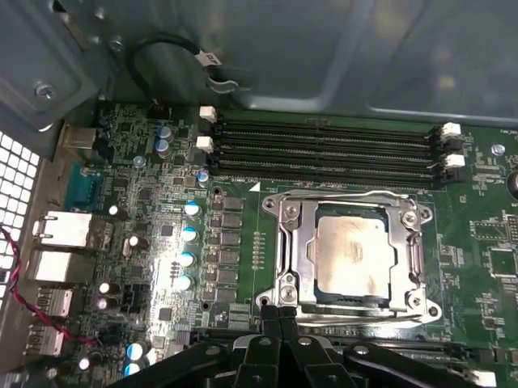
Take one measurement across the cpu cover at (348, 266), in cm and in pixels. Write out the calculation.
Real size ≈ 7.4 cm
Edge pixels: (348, 194), (348, 324)
Size in the image = 324 - 194 = 130 px
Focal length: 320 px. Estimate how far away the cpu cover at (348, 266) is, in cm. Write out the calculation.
Distance = focal length · real size / size in the image = 320 · 7.4 / 130 = 18.2 cm
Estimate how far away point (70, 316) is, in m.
0.160
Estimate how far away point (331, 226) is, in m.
0.182
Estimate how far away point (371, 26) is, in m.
0.142
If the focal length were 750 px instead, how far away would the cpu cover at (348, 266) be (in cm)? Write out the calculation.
Distance = focal length · real size / size in the image = 750 · 7.4 / 130 = 42.7 cm
